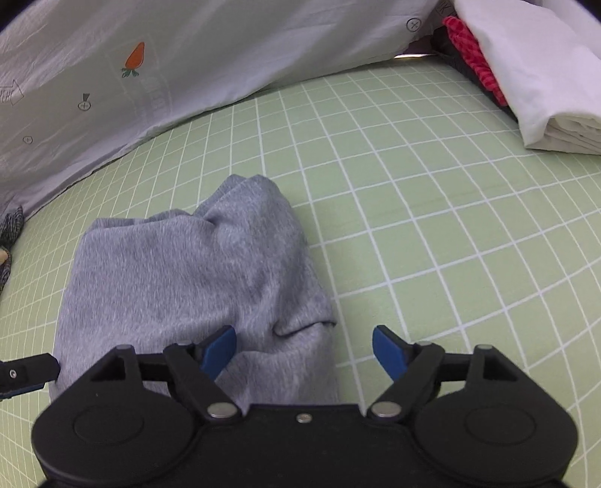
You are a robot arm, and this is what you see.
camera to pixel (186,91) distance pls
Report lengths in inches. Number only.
14.4
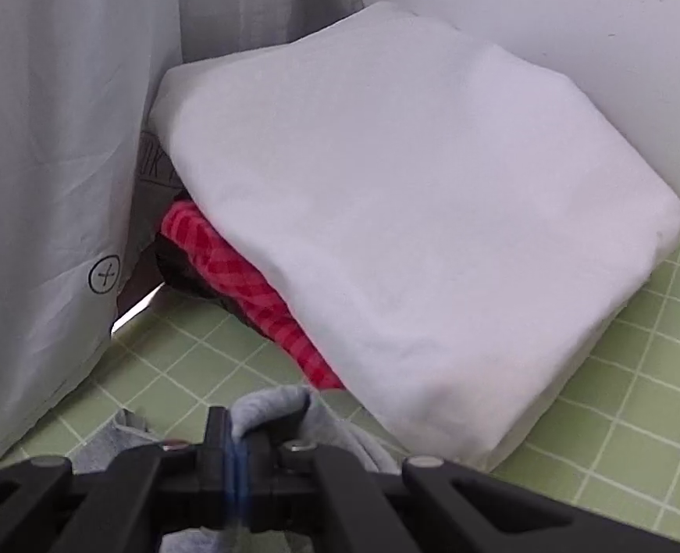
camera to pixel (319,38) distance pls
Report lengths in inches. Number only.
16.0
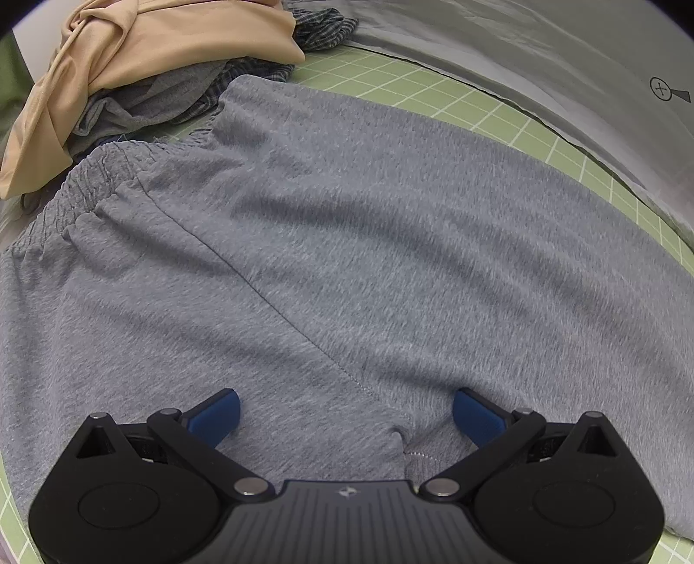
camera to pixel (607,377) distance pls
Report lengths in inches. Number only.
6.2
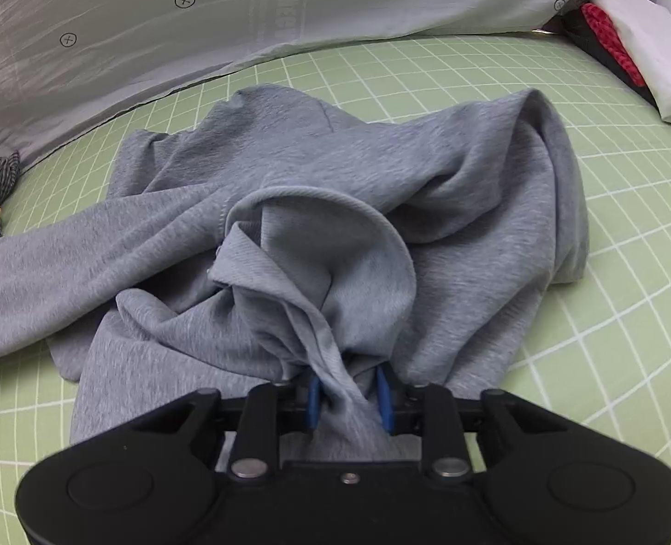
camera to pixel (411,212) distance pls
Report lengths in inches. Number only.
5.7
